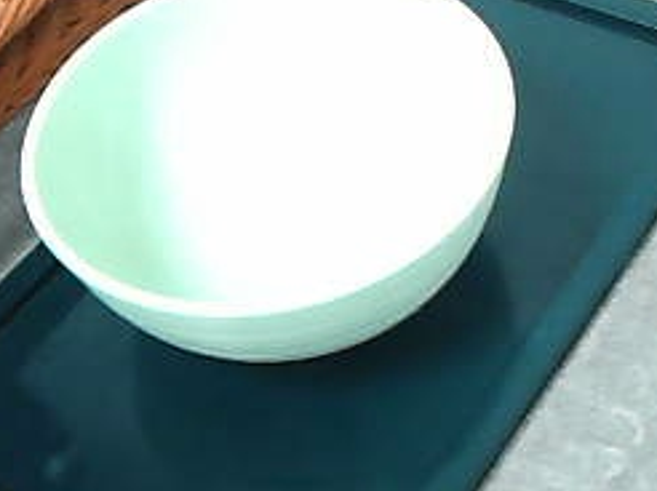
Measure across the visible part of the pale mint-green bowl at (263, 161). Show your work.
Physical size: about 12.6 cm
Opposite edges: (22, 158), (506, 158)
Apparent size = 506 - 22 = 484 px
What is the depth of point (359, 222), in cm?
36.0
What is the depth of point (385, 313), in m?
0.309
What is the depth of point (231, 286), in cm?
35.4
